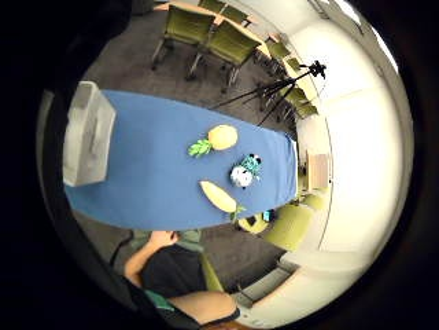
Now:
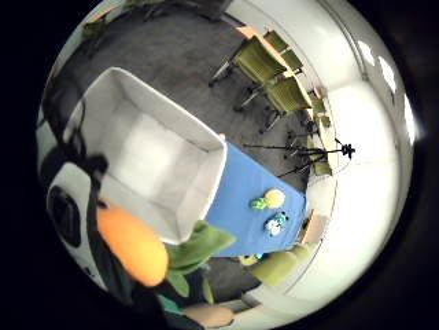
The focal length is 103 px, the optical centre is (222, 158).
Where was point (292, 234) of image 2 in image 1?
[288, 182]
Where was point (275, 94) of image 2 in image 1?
[217, 46]
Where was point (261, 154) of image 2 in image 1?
[232, 113]
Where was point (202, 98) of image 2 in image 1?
[148, 83]
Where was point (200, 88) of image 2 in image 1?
[145, 75]
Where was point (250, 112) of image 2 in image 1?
[204, 76]
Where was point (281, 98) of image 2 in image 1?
[226, 47]
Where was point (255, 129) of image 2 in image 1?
[216, 91]
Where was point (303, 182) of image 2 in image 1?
[291, 129]
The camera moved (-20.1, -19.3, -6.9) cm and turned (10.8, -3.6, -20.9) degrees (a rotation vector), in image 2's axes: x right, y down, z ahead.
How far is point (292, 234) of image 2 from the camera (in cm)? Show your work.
In image 1: (288, 182)
Lens distortion: too large to triangulate
Estimated depth ≈ 64.4 cm
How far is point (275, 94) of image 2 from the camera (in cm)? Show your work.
In image 1: (217, 46)
Lens distortion: too large to triangulate
Estimated depth ≈ 87.6 cm
